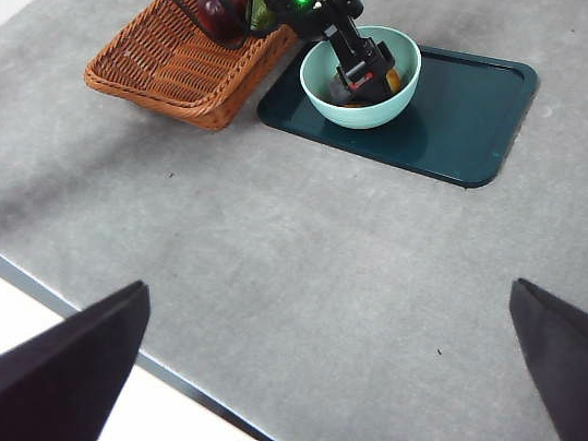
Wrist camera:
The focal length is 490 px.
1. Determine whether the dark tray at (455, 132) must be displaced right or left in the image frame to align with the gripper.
left
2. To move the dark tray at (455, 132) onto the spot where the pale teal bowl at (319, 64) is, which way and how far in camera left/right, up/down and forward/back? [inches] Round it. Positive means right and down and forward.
(-5, -3, 1)
